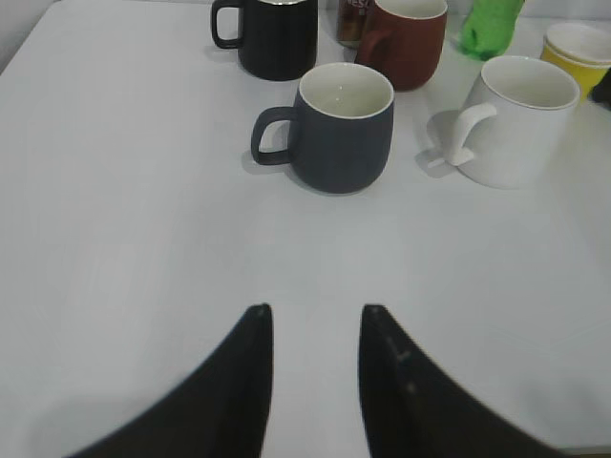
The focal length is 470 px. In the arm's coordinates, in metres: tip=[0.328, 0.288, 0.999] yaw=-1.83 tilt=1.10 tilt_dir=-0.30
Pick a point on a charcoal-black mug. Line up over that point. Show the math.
Charcoal-black mug: pixel (340, 125)
Going straight down, the gripper lands: below the picture
Offset right in the picture ≈ 0.029 m
Offset up in the picture ≈ 0.230 m
Picture right, in the arm's axes = (cos(yaw), sin(yaw)) = (cos(-1.83), sin(-1.83)) = (-0.256, -0.967)
Picture up, in the arm's axes = (-sin(yaw), cos(yaw)) = (0.967, -0.256)
Move = offset right · picture right + offset up · picture up = 0.029 · (-0.256, -0.967) + 0.230 · (0.967, -0.256) = (0.215, -0.087) m
New position = tip + move = (0.328, 0.288) + (0.215, -0.087) = (0.543, 0.201) m
Length of the move = √(0.215² + (-0.087)²) = 0.232 m
Lined up already (within 0.02 m)? 0.232 ≥ 0.02, so no
